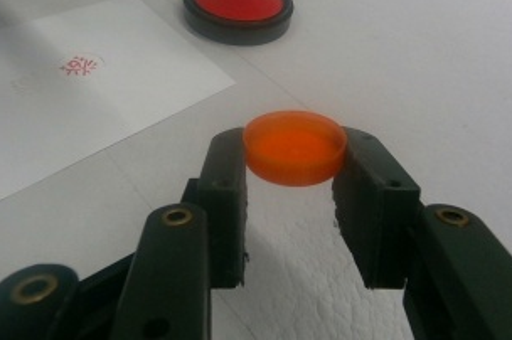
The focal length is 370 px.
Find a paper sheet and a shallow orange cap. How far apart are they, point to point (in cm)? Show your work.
Paper sheet: at (29, 93), depth ≈ 17.2 cm
Shallow orange cap: at (295, 140), depth ≈ 8.8 cm
Difference across the image ≈ 11.9 cm
Depth difference = 17.2 - 8.8 = 8.4 cm
Total distance = sqrt(difference across the image^2 + depth difference^2) = sqrt(11.9^2 + 8.4^2) = 14.6 cm
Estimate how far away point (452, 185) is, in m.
0.165
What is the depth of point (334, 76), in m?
0.207
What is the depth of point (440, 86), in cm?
21.3
